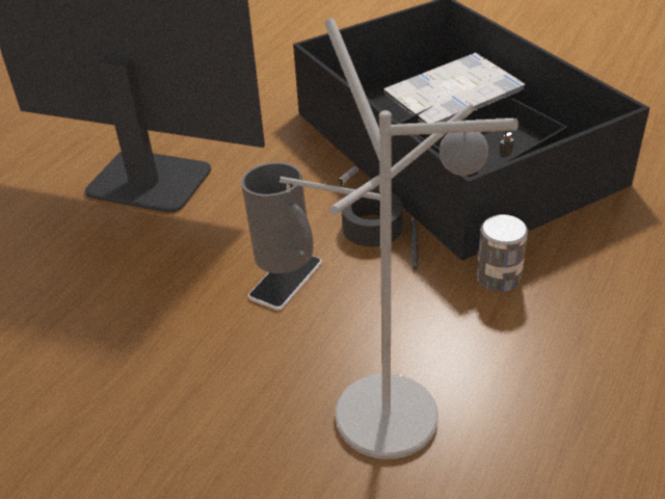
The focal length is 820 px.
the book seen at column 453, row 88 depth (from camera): 1.71m.
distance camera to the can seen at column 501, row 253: 1.32m.
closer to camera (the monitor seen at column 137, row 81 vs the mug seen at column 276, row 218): The mug.
